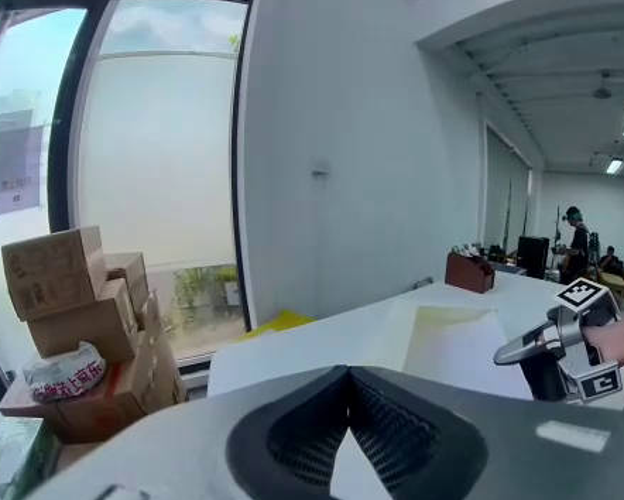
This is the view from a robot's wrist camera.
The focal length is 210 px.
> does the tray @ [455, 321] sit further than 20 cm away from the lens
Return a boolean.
True
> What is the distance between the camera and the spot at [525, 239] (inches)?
83.7 in or so.
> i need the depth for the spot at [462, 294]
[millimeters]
Around 585 mm.
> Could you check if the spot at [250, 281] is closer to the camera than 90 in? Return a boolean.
True
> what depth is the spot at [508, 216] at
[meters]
I'd say 2.689 m.
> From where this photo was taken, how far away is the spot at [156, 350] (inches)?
About 27.4 in.
